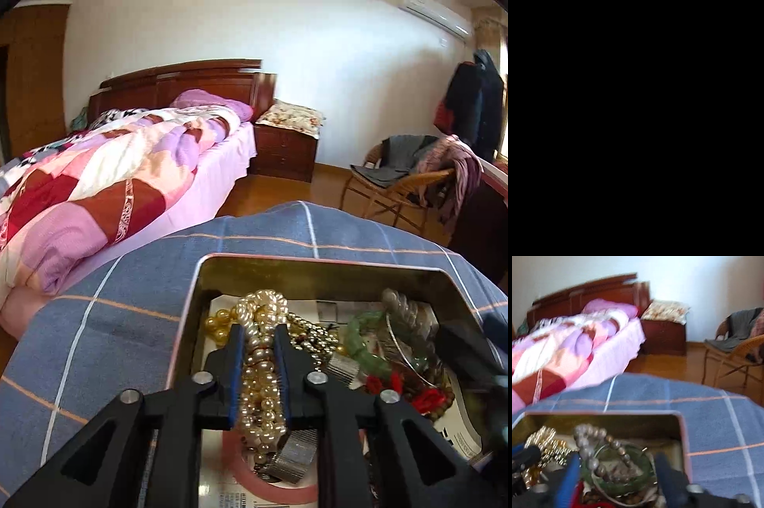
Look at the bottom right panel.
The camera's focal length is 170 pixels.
Ranking the spot at pixel (598, 495) and the spot at pixel (750, 372) by distance from the camera, which comes out farther? spot at pixel (750, 372)
Depth reading at the spot at pixel (517, 436)? Answer in centimetres. Leave out the unit. 17.2
What is the range offset of the spot at pixel (580, 291) behind the spot at pixel (573, 371)? Answer in centimetres. Leave out the unit. 142.1
does the spot at pixel (660, 298) exceed 85 cm in distance from the camera Yes
